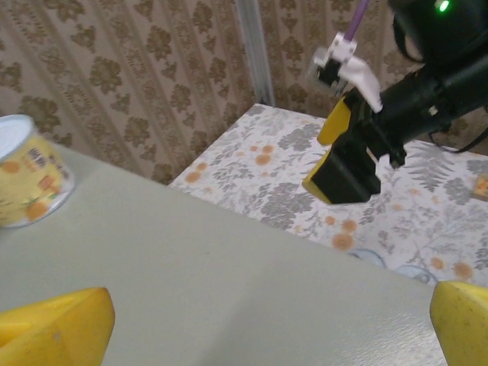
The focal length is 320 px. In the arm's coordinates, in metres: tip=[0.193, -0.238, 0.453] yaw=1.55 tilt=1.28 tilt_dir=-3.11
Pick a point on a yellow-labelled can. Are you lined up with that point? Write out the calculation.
Yellow-labelled can: at (29, 171)
Spot straight below the gripper: below the image
Error right in the image: about -0.198 m
Error up in the image: about 0.144 m
Image right, in the arm's axes = (cos(yaw), sin(yaw)) = (cos(1.55), sin(1.55)) = (0.021, 1.000)
Image up, in the arm's axes = (-sin(yaw), cos(yaw)) = (-1.000, 0.021)
Move = error right * image right + error up * image up = -0.198 * (0.021, 1.000) + 0.144 * (-1.000, 0.021) = (-0.148, -0.195) m
Goal = tip + move = (0.193, -0.238) + (-0.148, -0.195) = (0.045, -0.433) m
Distance to move = sqrt((-0.148)^2 + (-0.195)^2) = 0.245 m
Lined up (within 0.02 m)? 0.245 >= 0.02, so no
